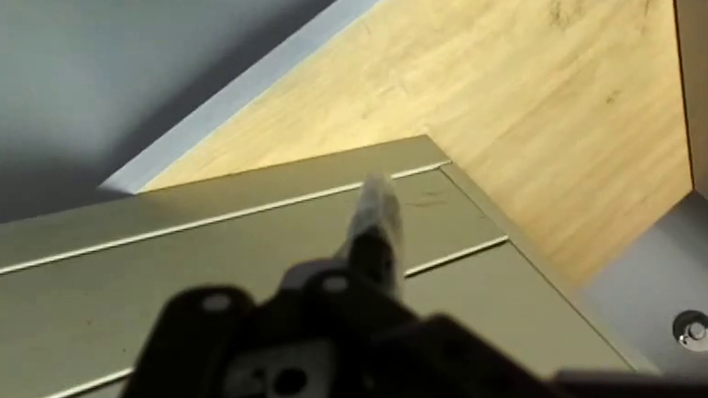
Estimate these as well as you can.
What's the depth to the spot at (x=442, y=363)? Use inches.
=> Maybe 3.5 in.
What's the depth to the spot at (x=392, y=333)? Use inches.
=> Maybe 3.8 in.
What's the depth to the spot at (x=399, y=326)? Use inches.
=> Maybe 4.0 in.
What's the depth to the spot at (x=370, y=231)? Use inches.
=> Maybe 5.5 in.
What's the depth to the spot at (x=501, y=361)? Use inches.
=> Maybe 3.5 in.
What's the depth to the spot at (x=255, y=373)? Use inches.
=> Maybe 4.6 in.
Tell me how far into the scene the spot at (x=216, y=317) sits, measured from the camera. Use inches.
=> Looks like 4.3 in.
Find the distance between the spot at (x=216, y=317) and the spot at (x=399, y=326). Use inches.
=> Roughly 1.1 in.
